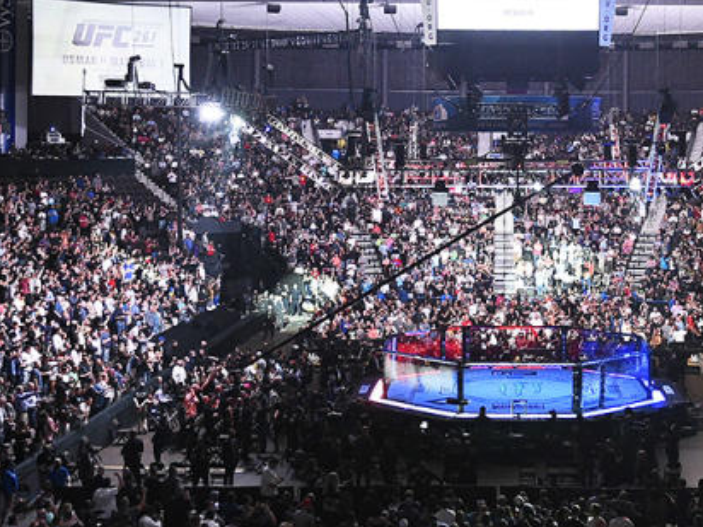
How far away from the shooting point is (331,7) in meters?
38.8

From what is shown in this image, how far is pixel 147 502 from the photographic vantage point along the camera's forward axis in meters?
15.6

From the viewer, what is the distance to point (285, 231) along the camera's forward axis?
119ft

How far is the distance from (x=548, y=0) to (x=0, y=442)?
46.9 ft

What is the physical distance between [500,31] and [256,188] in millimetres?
12000

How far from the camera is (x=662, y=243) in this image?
1392 inches

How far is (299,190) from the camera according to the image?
3857 cm

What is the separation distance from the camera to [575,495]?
17161 millimetres

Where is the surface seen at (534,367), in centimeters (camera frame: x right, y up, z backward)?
(303, -172, -2285)

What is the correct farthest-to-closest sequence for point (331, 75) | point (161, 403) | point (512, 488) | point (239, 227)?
point (331, 75)
point (239, 227)
point (161, 403)
point (512, 488)

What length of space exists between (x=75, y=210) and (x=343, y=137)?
8.60 metres

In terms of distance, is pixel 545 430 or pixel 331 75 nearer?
pixel 545 430

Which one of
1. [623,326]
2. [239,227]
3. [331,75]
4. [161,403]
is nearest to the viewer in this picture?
[161,403]

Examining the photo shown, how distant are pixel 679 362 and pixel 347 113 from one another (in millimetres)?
19875

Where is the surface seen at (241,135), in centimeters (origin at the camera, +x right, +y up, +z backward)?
(-317, 374, -4164)

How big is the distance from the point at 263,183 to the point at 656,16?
1204 cm

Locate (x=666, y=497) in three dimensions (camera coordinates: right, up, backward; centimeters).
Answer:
(358, -267, -1556)

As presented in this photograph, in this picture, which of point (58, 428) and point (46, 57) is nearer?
point (58, 428)

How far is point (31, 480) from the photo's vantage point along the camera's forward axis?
18.9m

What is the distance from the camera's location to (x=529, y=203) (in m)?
37.4

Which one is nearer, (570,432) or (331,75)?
(570,432)

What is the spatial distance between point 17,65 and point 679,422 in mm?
22482

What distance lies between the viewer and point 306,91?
49.2m
